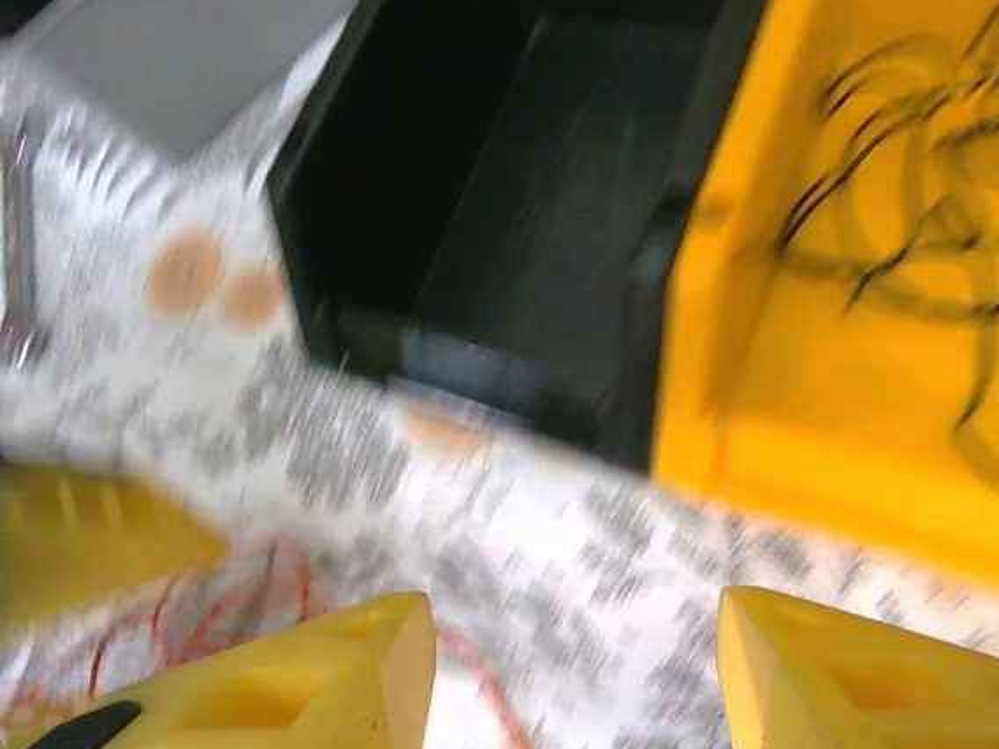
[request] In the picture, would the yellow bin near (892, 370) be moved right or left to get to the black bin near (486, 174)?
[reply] left
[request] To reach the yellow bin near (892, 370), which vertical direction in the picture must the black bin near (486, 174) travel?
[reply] down
